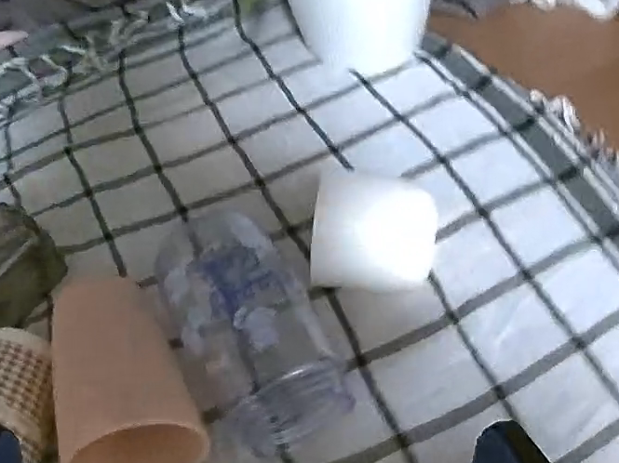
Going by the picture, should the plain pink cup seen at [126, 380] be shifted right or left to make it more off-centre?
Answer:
left
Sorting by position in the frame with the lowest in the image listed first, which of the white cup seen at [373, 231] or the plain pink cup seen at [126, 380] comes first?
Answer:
the plain pink cup
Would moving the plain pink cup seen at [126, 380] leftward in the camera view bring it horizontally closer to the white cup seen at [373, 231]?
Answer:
no
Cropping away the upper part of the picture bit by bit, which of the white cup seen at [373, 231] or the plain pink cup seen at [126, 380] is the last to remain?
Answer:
the plain pink cup
